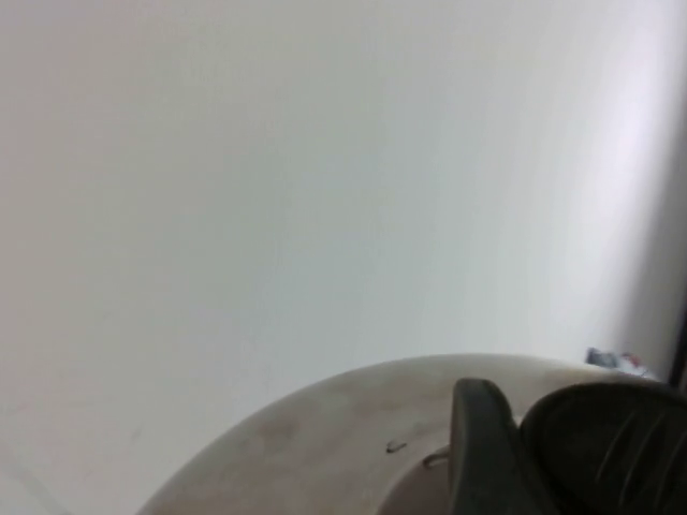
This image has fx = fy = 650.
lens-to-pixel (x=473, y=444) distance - 8.6 cm
